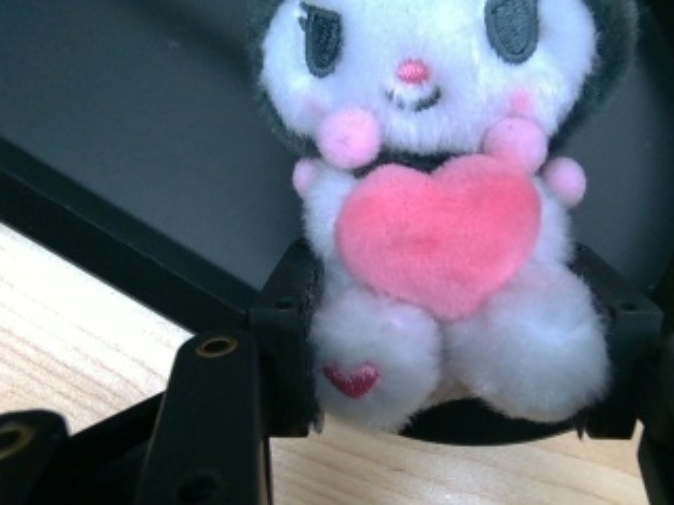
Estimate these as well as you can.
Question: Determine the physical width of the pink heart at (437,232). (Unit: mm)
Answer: approx. 30 mm

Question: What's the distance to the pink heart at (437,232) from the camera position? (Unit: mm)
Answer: approx. 72 mm

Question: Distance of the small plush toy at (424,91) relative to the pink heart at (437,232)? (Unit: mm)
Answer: approx. 24 mm

